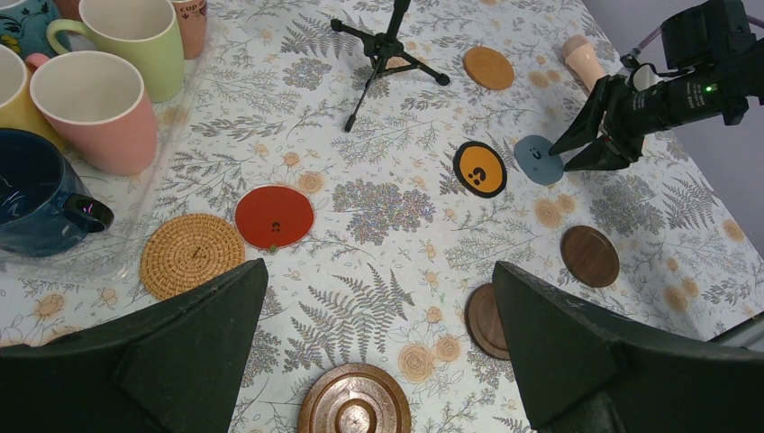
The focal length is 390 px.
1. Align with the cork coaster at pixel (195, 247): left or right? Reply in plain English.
Left, as far as I can tell.
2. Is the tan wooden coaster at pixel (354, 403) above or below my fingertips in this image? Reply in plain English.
The tan wooden coaster at pixel (354, 403) appears below the fingertips in the image.
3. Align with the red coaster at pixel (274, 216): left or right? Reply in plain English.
Left, as far as I can tell.
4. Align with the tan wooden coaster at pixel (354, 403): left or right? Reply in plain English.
Left, as far as I can tell.
